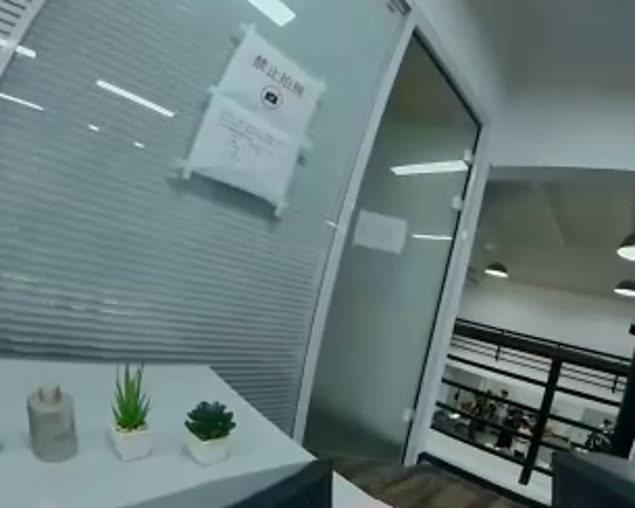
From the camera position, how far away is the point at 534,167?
1.759m

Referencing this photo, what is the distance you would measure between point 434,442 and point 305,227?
1.784 m

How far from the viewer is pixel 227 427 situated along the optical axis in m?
0.439

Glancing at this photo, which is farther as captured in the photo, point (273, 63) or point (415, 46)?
point (415, 46)

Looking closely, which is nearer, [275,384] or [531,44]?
[275,384]

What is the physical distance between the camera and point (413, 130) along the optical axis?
1577mm

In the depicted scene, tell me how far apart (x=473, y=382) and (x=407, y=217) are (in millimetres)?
1287

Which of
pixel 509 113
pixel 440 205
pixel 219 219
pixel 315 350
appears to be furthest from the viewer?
pixel 509 113

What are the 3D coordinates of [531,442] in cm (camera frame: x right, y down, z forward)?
(120.1, 112.6, 134.1)

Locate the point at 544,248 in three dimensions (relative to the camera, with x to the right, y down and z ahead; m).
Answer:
(2.362, -0.135, 2.769)

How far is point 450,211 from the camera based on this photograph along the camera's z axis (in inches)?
72.14

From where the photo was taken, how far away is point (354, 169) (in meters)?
1.246

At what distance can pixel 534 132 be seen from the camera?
1.790 meters

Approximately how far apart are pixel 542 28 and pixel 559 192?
148.7 cm

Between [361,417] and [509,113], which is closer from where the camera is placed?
[361,417]

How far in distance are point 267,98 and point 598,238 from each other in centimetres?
326.4

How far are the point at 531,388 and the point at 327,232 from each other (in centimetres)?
164.5

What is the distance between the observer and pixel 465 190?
1891mm

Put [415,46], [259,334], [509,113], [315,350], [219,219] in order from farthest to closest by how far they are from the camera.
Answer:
[509,113] → [415,46] → [315,350] → [259,334] → [219,219]

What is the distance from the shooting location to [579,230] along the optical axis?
2.535 metres

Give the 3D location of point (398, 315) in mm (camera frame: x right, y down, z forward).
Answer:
(424, 328, 1638)

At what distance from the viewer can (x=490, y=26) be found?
70.16 inches

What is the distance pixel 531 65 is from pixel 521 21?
416 millimetres
